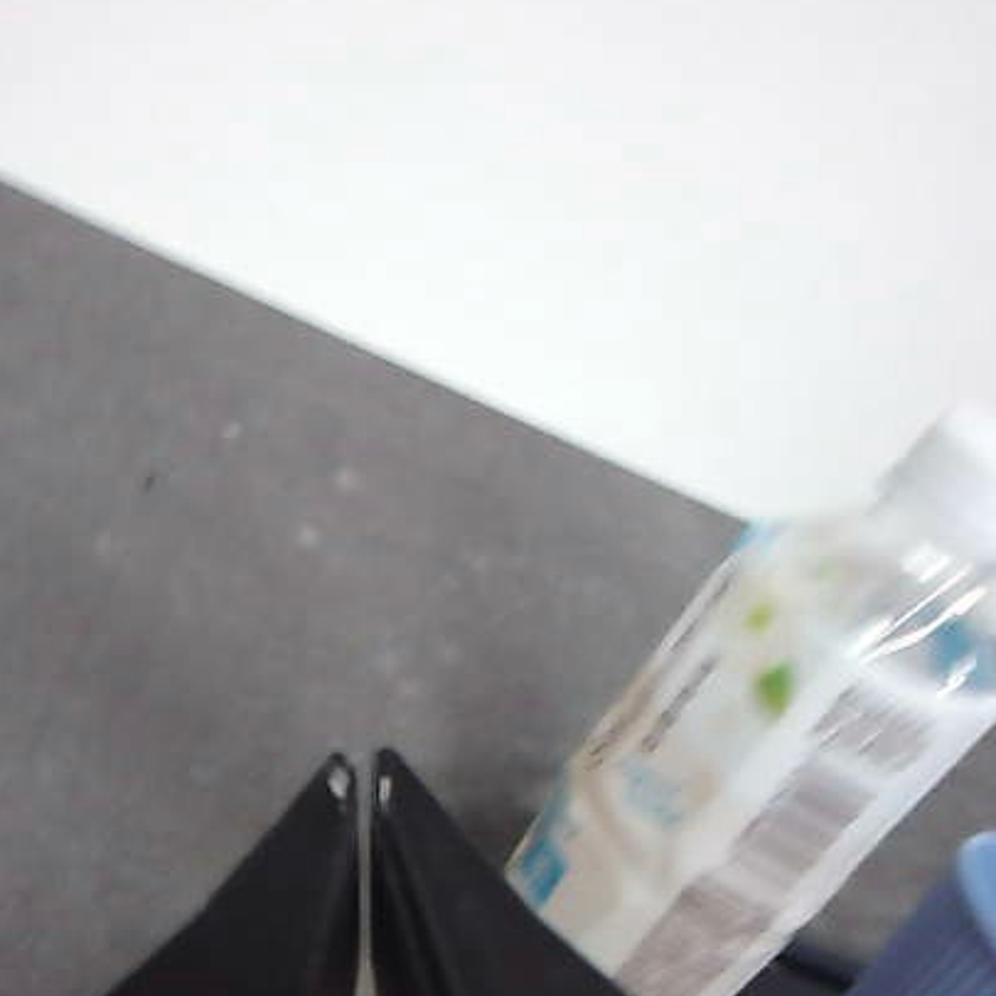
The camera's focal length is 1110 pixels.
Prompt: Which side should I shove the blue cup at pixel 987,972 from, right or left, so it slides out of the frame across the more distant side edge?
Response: Right.

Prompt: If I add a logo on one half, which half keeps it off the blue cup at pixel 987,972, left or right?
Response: Left.

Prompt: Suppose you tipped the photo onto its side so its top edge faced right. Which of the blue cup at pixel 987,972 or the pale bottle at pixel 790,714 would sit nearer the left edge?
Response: The blue cup.

